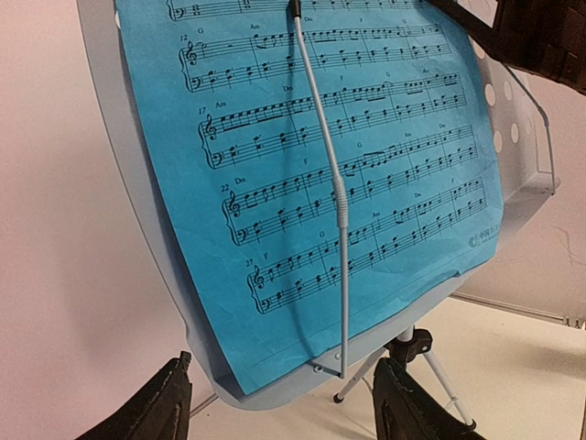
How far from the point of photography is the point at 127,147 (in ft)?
0.367

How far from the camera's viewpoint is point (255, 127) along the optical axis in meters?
0.133

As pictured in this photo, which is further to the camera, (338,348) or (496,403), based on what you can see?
(496,403)

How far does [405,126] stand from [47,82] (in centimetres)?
46.6

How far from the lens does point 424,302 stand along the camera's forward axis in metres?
0.171

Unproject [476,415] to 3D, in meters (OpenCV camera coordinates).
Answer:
(0.360, 0.376, 0.418)

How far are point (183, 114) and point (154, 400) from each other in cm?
10.5

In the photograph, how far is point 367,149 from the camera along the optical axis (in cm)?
15.8

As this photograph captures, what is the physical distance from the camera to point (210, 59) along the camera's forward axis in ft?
0.398

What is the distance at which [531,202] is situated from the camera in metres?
0.233

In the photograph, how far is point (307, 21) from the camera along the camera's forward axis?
13.9 centimetres

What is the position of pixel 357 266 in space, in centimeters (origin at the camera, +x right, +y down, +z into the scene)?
(3.9, 2.7, 16.0)

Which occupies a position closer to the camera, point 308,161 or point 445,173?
point 308,161

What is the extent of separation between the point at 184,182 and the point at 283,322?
8.0 centimetres

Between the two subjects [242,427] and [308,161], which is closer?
[308,161]

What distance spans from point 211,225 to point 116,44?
0.291 ft

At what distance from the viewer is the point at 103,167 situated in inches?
16.49

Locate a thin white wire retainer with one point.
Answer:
(341, 211)
